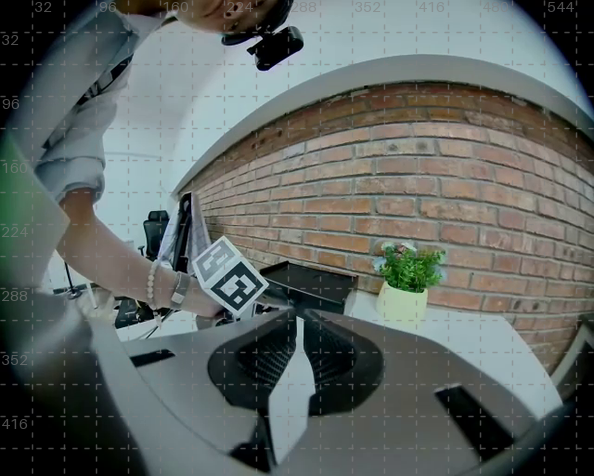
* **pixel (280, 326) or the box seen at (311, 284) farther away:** The box seen at (311, 284).
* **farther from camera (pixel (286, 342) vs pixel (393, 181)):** Pixel (393, 181).
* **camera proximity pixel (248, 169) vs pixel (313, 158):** Pixel (313, 158).
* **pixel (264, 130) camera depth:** 0.619 m.
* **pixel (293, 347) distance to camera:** 0.097 m.
